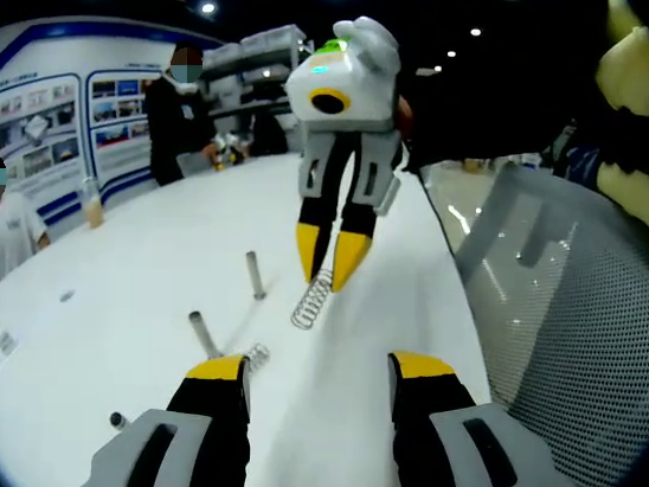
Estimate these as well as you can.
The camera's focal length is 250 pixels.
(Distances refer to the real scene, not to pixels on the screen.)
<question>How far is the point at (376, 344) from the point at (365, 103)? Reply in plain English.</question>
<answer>Measured point to point, the point at (376, 344) and the point at (365, 103) are 19.8 cm apart.</answer>
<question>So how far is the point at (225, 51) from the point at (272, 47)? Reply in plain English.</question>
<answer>The direct distance between the point at (225, 51) and the point at (272, 47) works out to 57.5 cm.</answer>
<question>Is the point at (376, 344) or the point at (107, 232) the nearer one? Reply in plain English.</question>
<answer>Measured from the camera, the closer of the point at (376, 344) and the point at (107, 232) is the point at (376, 344).</answer>
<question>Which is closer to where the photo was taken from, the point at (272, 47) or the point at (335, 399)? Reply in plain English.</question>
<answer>When the point at (272, 47) and the point at (335, 399) are compared by distance to the camera, the closer is the point at (335, 399).</answer>
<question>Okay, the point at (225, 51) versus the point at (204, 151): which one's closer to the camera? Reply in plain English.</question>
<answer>In the depth comparison of the point at (225, 51) and the point at (204, 151), the closer one is the point at (204, 151).</answer>
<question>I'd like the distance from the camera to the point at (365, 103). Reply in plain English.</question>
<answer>From where the picture was taken, the point at (365, 103) is about 14.5 cm away.</answer>
